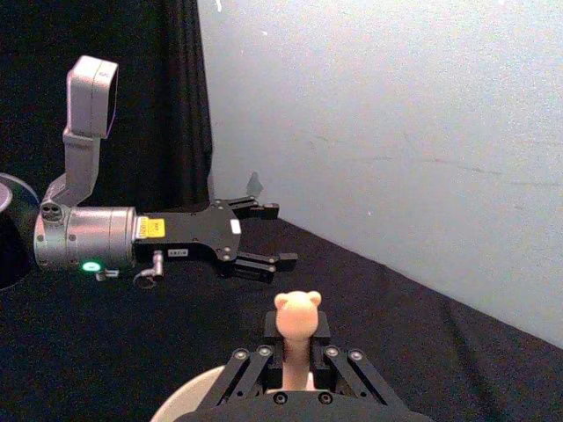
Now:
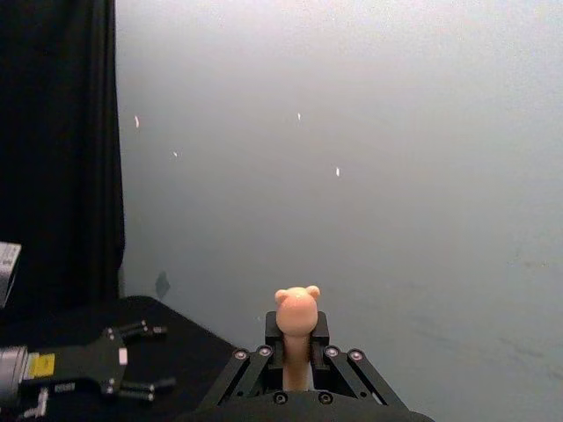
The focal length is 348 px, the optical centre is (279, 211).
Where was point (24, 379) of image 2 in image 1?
[136, 238]
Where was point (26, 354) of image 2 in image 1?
[136, 216]
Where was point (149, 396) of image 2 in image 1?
[270, 267]
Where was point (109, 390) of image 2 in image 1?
[226, 258]
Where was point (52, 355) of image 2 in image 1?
[161, 220]
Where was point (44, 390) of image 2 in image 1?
[158, 253]
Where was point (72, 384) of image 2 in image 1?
[185, 250]
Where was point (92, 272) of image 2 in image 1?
[183, 179]
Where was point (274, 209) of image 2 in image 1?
[396, 77]
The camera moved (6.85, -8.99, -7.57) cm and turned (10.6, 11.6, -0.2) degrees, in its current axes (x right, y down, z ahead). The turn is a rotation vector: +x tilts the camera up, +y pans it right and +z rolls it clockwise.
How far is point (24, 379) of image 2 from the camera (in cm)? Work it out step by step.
Same point in image 1: (136, 238)
Lens distortion: small
With the camera's turn undone = (136, 238) rotated by (-10.6, -11.6, 0.2) degrees = (37, 311)
Shift in y = 311 - 379 = -68 px
Pixels from centre = 311 - 211 = 100 px
Depth = (focal length × move down - pixels from centre × move ahead) / shift = (348 × (-8.99) - 100 × (-7.57)) / (-68) = (-3128.52 - (-757)) / (-68) = -2371.52 / (-68) = 34.9 cm
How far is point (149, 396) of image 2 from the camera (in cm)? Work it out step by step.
Same point in image 1: (270, 267)
Lens distortion: small
With the camera's turn undone = (270, 267) rotated by (-10.6, -11.6, 0.2) degrees = (195, 338)
Shift in y = 338 - 396 = -58 px
Pixels from centre = 338 - 211 = 127 px
Depth = (focal length × move down - pixels from centre × move ahead) / shift = (348 × (-8.99) - 127 × (-7.57)) / (-58) = (-3128.52 - (-961.39)) / (-58) = -2167.13 / (-58) = 37.4 cm
